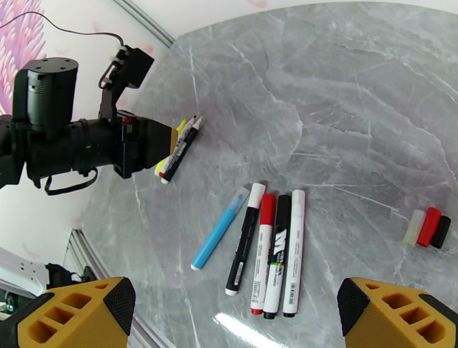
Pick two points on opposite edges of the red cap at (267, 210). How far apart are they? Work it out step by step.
True size: about 3.7 cm
Endpoints: (266, 224), (269, 194)
Apparent size = sqrt((269 - 266)^2 + (224 - 194)^2) = 30 px
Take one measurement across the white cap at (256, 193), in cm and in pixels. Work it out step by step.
True size: about 3.1 cm
Endpoints: (253, 207), (259, 183)
Apparent size = sqrt((259 - 253)^2 + (207 - 183)^2) = 25 px
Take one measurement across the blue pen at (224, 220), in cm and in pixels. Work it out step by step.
True size: about 13.4 cm
Endpoints: (193, 270), (246, 188)
Apparent size = sqrt((246 - 193)^2 + (270 - 188)^2) = 98 px
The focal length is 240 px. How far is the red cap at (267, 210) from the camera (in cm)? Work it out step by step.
Distance from the camera = focal length * true size / apparent size = 240 * 3.7 / 30 = 29.6 cm
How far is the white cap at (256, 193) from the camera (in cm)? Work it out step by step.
Distance from the camera = focal length * true size / apparent size = 240 * 3.1 / 25 = 29.8 cm
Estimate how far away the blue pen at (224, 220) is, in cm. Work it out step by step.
Distance from the camera = focal length * true size / apparent size = 240 * 13.4 / 98 = 32.8 cm
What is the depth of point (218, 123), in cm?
41.2
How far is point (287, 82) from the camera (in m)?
0.361
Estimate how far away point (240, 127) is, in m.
0.379
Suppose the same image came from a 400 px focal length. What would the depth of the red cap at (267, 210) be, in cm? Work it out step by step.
Distance from the camera = focal length * true size / apparent size = 400 * 3.7 / 30 = 49.3 cm
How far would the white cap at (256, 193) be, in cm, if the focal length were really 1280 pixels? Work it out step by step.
Distance from the camera = focal length * true size / apparent size = 1280 * 3.1 / 25 = 158.7 cm
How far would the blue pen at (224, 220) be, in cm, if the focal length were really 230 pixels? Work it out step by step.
Distance from the camera = focal length * true size / apparent size = 230 * 13.4 / 98 = 31.4 cm
